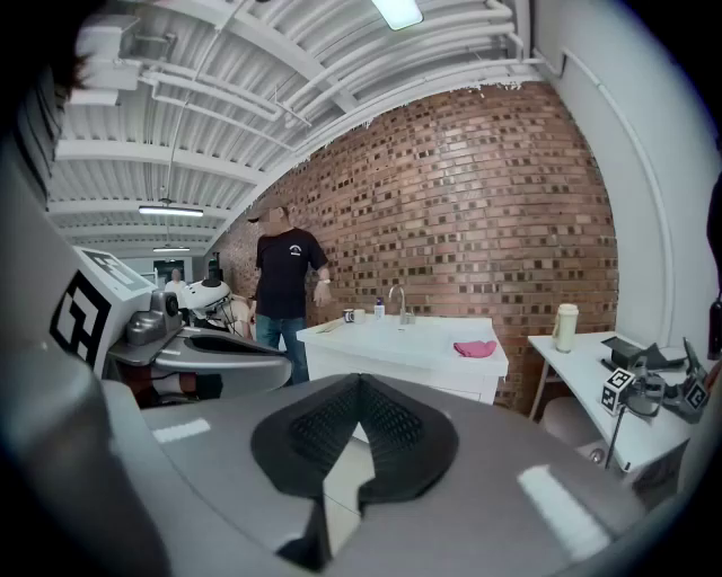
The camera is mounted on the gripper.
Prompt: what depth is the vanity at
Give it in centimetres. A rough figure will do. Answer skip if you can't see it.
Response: 76 cm.

